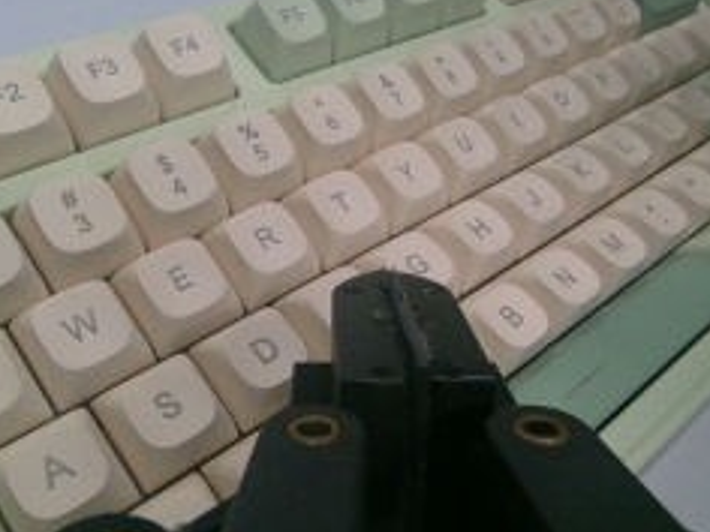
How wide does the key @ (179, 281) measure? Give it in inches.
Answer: 0.6 inches
